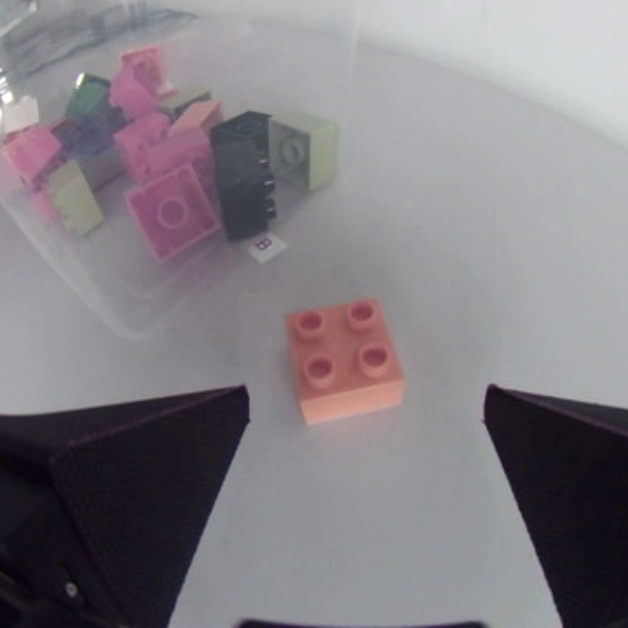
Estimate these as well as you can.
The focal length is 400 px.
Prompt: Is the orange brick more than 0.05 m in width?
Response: No

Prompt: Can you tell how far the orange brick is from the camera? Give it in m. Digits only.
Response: 0.117

